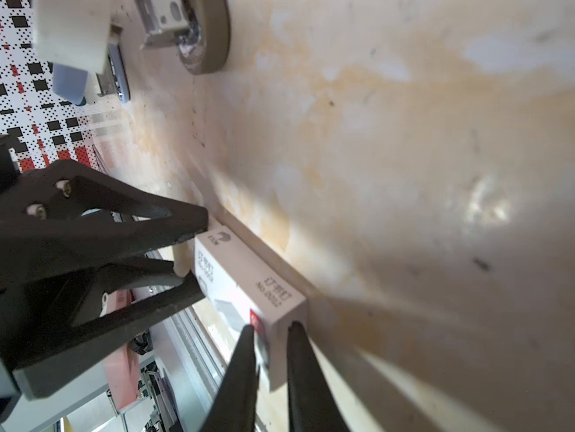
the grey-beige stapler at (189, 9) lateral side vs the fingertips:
left
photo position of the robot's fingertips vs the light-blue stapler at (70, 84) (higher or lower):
lower
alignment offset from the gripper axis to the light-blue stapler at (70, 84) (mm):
135 to the left; 49 up
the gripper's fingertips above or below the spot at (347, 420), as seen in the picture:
above
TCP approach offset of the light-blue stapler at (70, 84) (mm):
150
